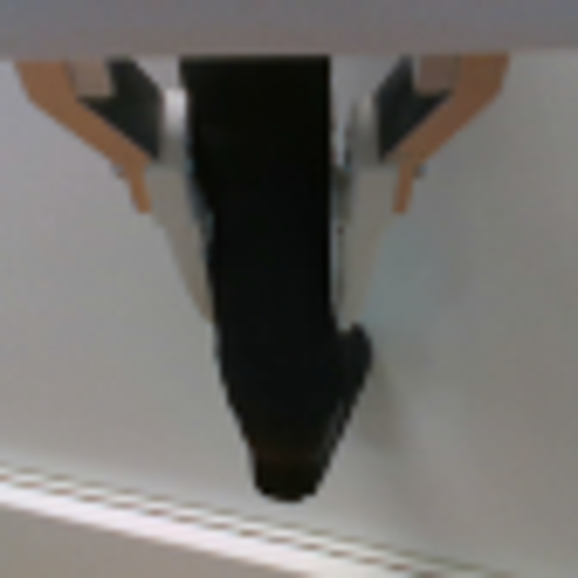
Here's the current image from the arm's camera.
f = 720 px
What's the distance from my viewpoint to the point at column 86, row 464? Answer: 31.9 cm
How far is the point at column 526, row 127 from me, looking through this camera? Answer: 19.8 cm
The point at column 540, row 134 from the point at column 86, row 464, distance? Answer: 23.2 cm
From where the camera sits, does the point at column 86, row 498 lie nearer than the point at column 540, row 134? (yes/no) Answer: no
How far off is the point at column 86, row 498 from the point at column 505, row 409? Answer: 18.8 cm
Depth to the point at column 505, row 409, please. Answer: 24.2 cm
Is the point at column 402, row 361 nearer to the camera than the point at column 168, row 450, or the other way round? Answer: the point at column 402, row 361
